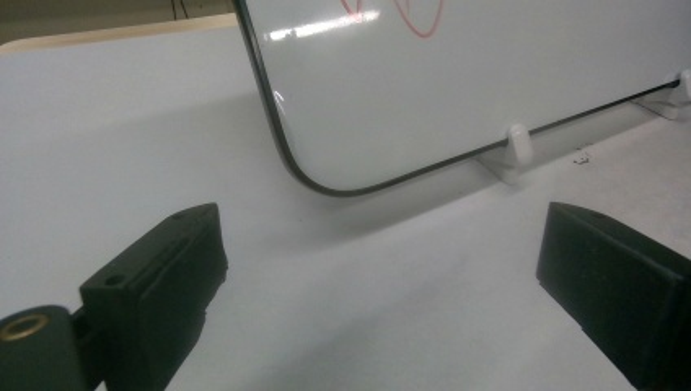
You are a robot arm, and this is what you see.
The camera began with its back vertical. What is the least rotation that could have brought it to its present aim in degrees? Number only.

47

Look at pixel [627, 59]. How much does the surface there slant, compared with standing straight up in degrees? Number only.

40

